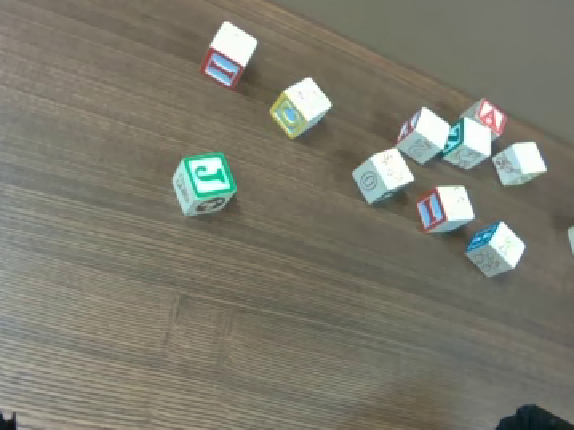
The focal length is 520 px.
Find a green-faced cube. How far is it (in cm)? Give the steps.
Pixel: (203, 178)
Edge pixels: (195, 156), (213, 211)
Span in the image = sqrt((213 - 195)^2 + (211 - 156)^2) = 58 px
Real span: about 3.8 cm
Depth = focal length * real span / span in the image = 520 * 3.8 / 58 = 34.1 cm
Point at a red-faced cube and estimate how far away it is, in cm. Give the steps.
Pixel: (232, 47)
Edge pixels: (216, 80), (241, 30)
Span in the image = sqrt((241 - 216)^2 + (80 - 30)^2) = 56 px
Real span: about 4.1 cm
Depth = focal length * real span / span in the image = 520 * 4.1 / 56 = 38.1 cm
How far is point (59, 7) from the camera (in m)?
0.37
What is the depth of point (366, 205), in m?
0.42
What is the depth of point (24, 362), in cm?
28.6
